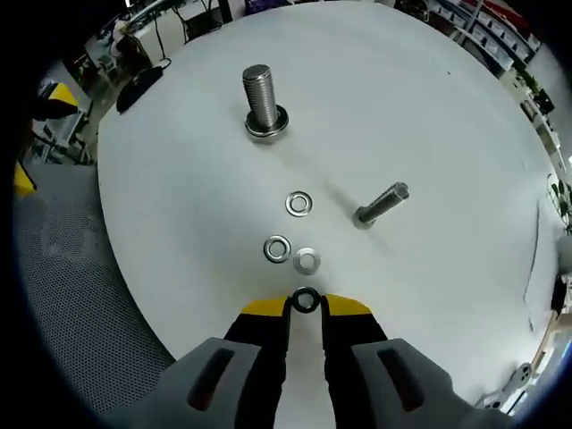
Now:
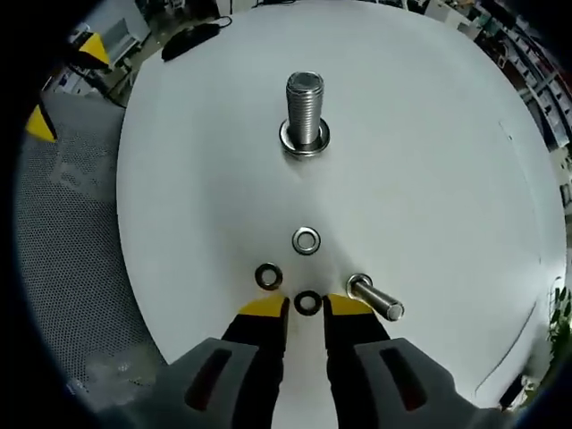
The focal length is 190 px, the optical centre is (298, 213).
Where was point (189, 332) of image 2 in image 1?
hidden
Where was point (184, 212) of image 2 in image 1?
[179, 223]
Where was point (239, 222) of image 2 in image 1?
[233, 212]
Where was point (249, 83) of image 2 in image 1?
[205, 102]
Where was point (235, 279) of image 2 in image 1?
[246, 265]
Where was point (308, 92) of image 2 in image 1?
[259, 77]
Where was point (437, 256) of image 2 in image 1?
[420, 182]
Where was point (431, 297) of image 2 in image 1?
[433, 219]
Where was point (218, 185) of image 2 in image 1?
[204, 188]
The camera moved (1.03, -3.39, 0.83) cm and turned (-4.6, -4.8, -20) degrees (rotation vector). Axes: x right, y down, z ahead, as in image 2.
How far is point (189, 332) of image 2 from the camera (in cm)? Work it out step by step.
Match in image 1: hidden, so can't triangulate
Estimated depth ≈ 11.8 cm
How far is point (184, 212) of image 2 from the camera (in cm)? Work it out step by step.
Match in image 1: (179, 223)
Lens distortion: too large to triangulate
Estimated depth ≈ 13.5 cm
